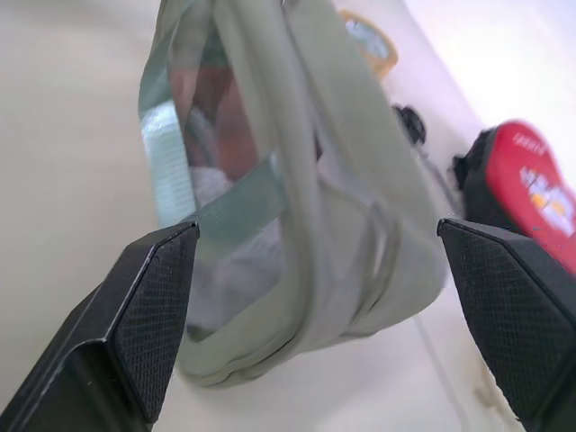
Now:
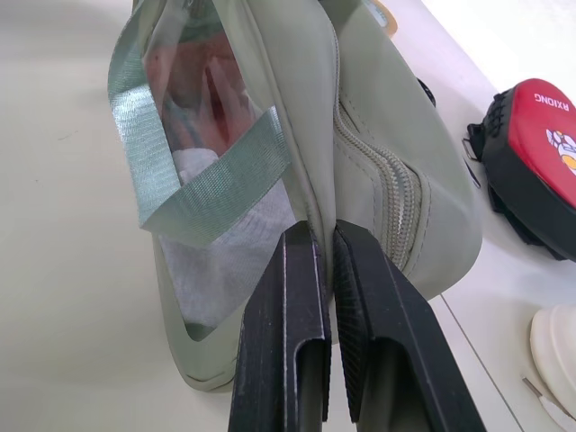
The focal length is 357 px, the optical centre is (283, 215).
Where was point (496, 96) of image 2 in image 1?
[481, 133]
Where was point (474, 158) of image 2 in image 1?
[457, 186]
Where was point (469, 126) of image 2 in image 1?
[454, 157]
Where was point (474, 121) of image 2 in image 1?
[460, 152]
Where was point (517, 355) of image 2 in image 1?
[473, 368]
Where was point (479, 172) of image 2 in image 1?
[460, 200]
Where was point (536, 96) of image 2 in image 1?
[516, 138]
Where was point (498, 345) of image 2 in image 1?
[456, 358]
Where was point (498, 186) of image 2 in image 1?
[473, 217]
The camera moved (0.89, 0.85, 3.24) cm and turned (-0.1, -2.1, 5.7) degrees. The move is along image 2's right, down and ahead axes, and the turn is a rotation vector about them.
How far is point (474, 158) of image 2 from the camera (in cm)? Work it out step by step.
In image 1: (457, 186)
Lens distortion: small
With the camera's turn undone = (457, 186) rotated by (0.1, 2.1, -5.7) degrees = (470, 167)
Disparity in y = 167 - 158 = 9 px, too small to triangulate
Depth by eye ~ 44.6 cm
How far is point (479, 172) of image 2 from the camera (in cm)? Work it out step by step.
In image 1: (460, 200)
Lens distortion: small
With the camera's turn undone = (460, 200) rotated by (0.1, 2.1, -5.7) degrees = (474, 181)
Disparity in y = 181 - 172 = 9 px, too small to triangulate
Depth by eye ~ 43.6 cm
